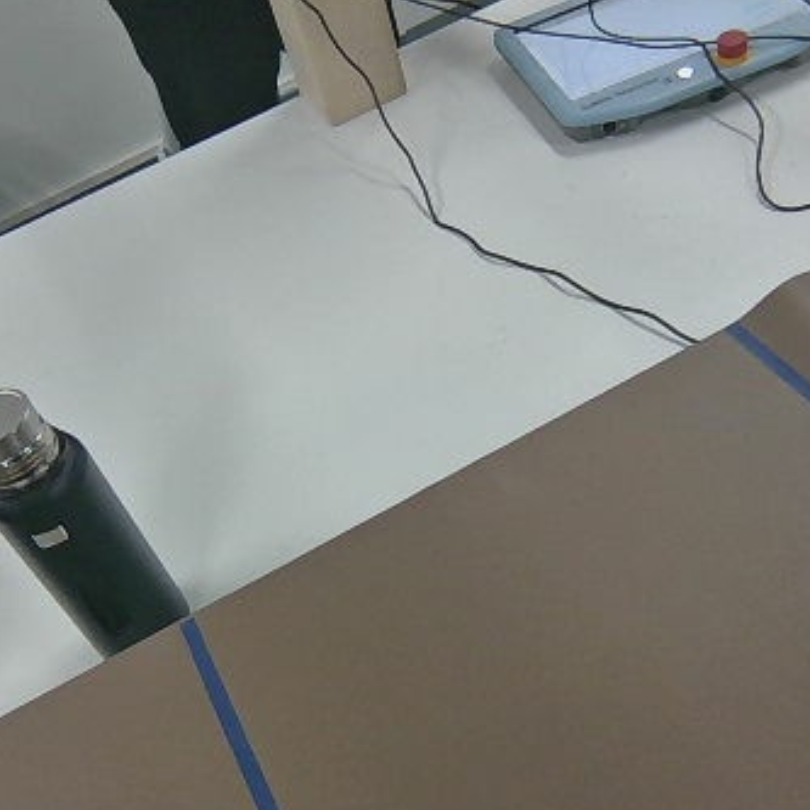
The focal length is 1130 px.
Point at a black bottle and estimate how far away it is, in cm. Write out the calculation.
Pixel: (42, 485)
Edges: (17, 549), (111, 487)
Size in the image = √((111 − 17)² + (549 − 487)²) = 113 px
Real size ≈ 6.6 cm
Depth = focal length × real size / size in the image = 1130 × 6.6 / 113 = 66.0 cm
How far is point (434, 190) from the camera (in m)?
1.096
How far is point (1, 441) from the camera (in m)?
0.635
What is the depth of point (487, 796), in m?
0.574
